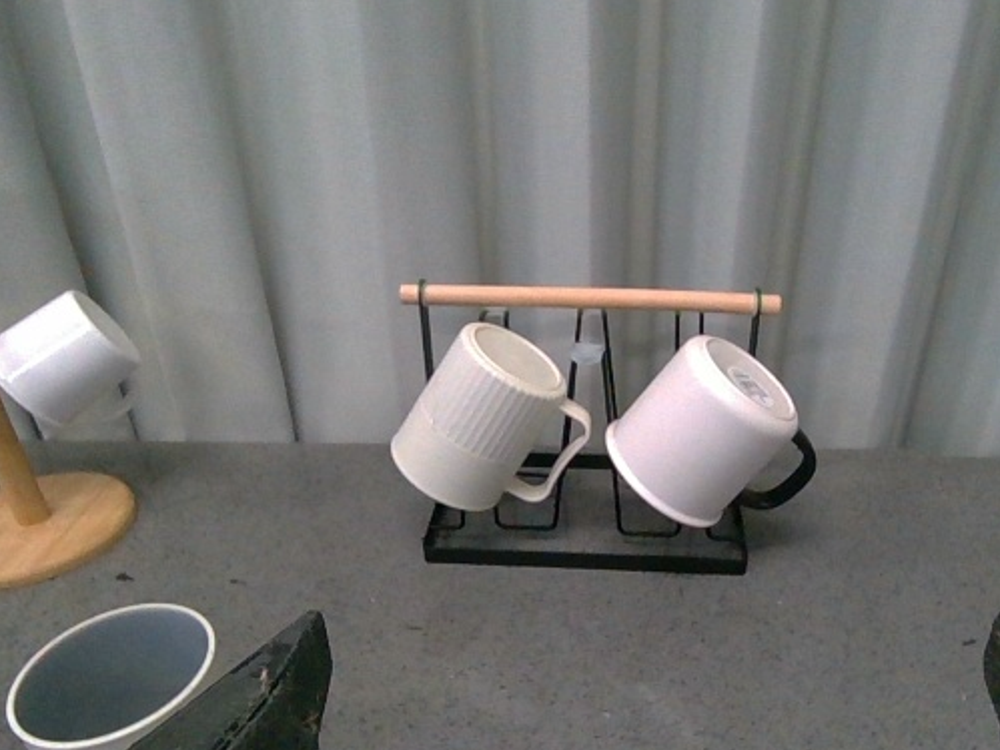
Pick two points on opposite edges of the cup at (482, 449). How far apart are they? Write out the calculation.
Real span ≈ 11.5 cm
Endpoints: (448, 504), (544, 353)
Apparent span = √((544 - 448)² + (504 - 353)²) = 179 px
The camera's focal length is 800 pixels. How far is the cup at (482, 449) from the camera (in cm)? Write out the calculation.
Distance = focal length · real span / apparent span = 800 · 11.5 / 179 = 51.4 cm
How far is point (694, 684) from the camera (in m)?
0.463
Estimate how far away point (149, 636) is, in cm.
37.9
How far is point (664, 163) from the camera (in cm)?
62.1
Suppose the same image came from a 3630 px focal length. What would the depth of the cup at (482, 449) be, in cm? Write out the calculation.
Distance = focal length · real span / apparent span = 3630 · 11.5 / 179 = 233.2 cm
